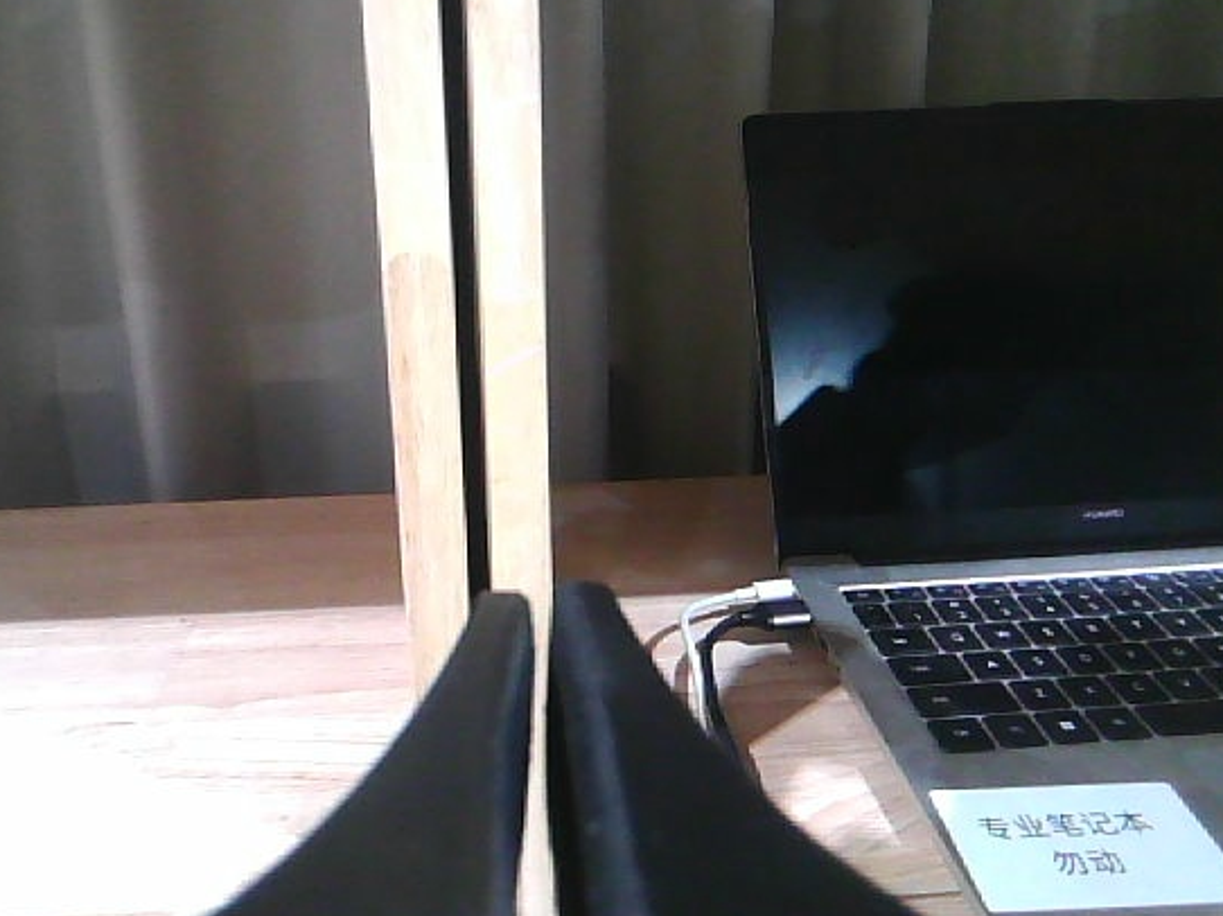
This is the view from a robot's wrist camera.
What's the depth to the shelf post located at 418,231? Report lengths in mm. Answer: approximately 274 millimeters
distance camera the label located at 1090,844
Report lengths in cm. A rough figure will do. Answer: approximately 34 centimeters
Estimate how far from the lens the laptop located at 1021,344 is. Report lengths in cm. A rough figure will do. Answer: approximately 52 centimeters
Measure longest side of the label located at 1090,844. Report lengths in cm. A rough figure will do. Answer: approximately 8 centimeters
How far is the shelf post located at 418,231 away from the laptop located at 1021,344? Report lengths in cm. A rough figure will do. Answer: approximately 35 centimeters
